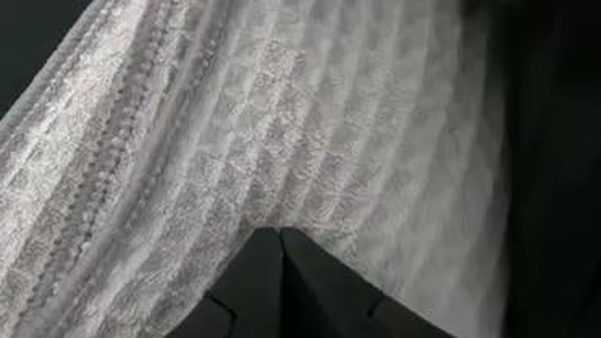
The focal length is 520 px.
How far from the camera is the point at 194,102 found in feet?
0.372

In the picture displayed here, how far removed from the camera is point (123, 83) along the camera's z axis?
110mm

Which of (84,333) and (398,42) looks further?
(398,42)

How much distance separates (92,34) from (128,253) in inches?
1.94

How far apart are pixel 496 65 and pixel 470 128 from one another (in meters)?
0.017

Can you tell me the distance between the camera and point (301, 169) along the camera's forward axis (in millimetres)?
112

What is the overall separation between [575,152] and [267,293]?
0.201 ft

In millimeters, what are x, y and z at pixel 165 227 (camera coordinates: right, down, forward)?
(-28, 12, 106)

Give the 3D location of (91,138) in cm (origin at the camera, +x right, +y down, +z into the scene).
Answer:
(-4.4, -0.7, 10.6)

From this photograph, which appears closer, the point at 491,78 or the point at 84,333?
the point at 84,333

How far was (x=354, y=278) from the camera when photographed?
0.272 feet

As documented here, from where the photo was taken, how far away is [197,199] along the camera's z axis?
108 millimetres

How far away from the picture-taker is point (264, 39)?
0.118 meters

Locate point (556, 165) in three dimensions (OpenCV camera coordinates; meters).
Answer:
(0.046, -0.001, 0.101)

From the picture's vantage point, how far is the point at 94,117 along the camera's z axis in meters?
0.107

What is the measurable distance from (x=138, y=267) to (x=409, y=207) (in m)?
0.057

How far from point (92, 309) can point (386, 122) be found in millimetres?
73

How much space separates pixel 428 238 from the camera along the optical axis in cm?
11.1

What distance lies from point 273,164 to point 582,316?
67 millimetres

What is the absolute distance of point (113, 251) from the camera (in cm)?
10.4
